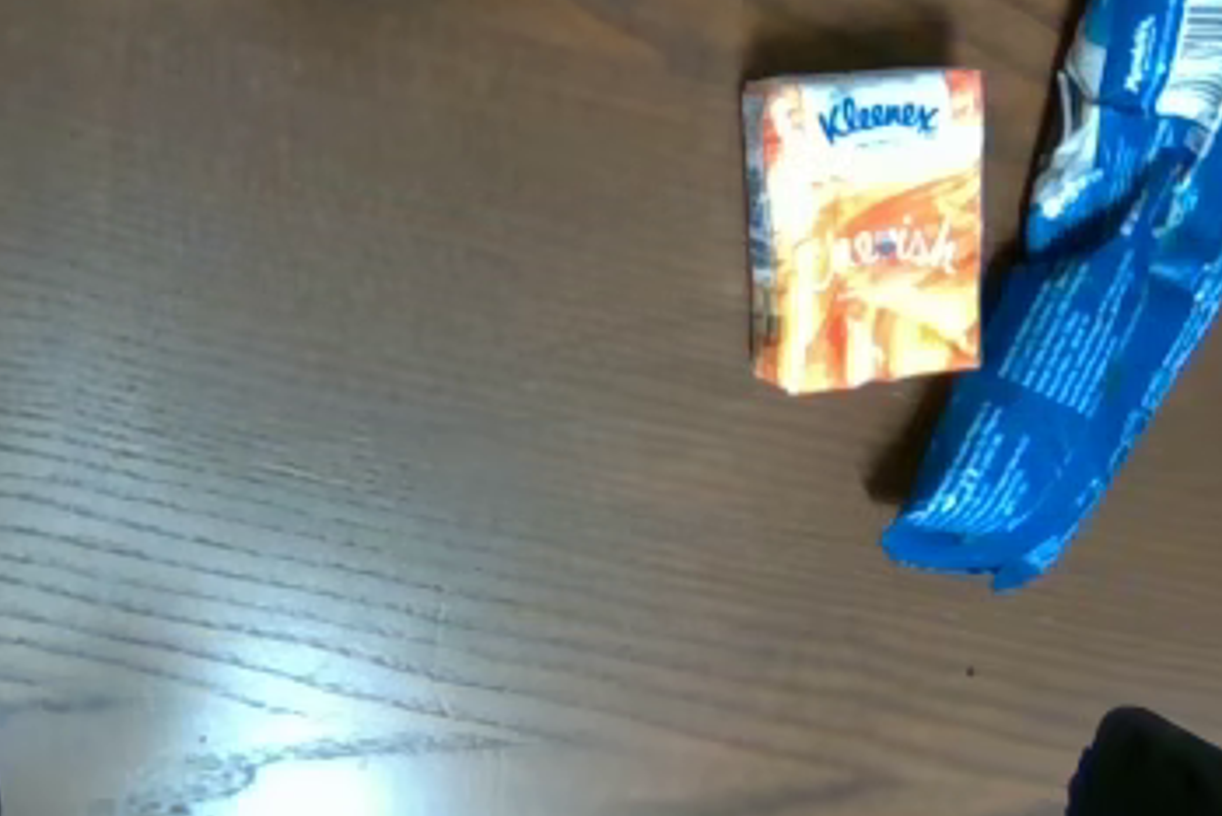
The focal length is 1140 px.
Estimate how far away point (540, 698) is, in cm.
31.0
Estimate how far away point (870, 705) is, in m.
0.331
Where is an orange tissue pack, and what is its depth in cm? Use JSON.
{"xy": [863, 225], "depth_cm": 26.5}
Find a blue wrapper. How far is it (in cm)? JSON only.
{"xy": [1094, 225], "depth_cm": 28.7}
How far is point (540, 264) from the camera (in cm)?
28.4
